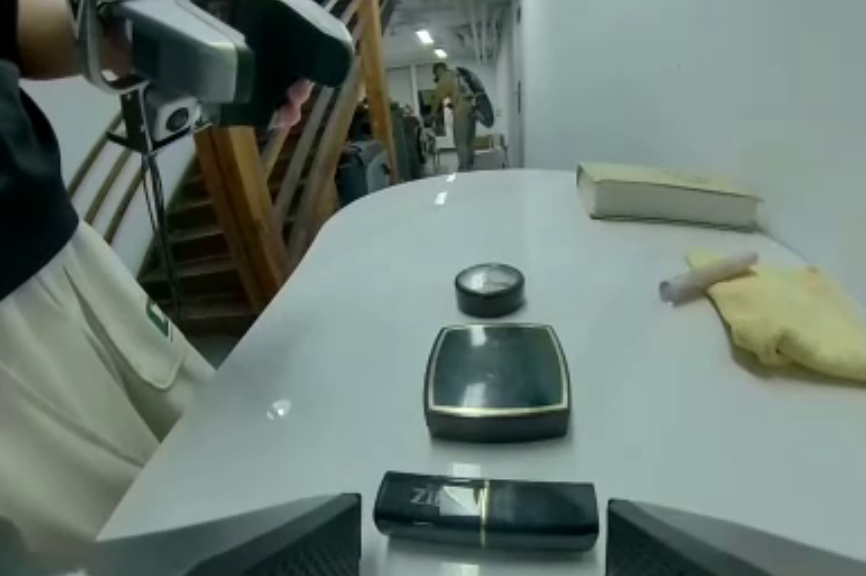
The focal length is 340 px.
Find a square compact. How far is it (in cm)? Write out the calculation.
Position in the image: (496, 379)
Opposite edges: (425, 383), (568, 383)
Apparent size = 568 − 425 = 143 px
True size ≈ 6.5 cm
Distance from the camera = focal length × true size / apparent size = 340 × 6.5 / 143 = 15.5 cm
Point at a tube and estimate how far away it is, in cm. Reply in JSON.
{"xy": [487, 514], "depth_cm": 10.4}
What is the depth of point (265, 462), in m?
0.143
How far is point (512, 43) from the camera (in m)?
3.033
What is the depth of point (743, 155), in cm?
36.8
